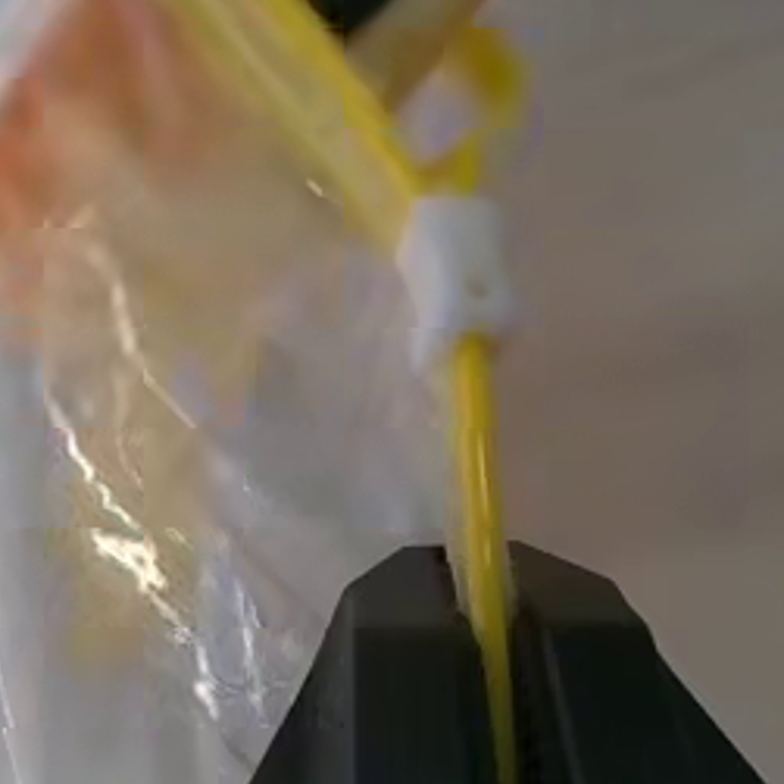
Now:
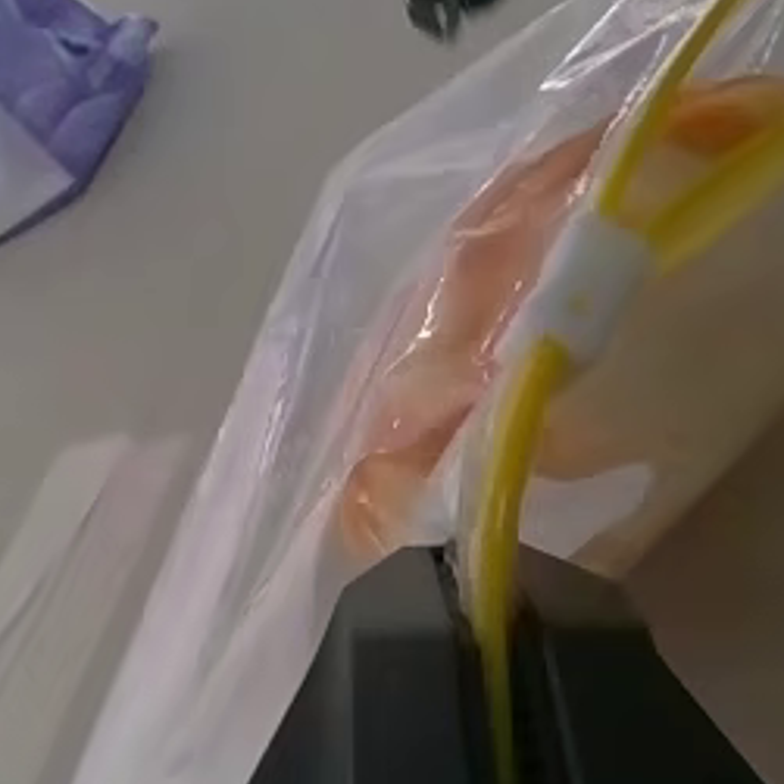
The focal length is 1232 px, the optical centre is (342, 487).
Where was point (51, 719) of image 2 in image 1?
out of view
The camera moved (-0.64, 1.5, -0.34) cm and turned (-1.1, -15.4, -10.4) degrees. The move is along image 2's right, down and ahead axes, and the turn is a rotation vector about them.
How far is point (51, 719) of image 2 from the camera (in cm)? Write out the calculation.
In image 1: out of view, so can't triangulate
Depth: about 26.3 cm
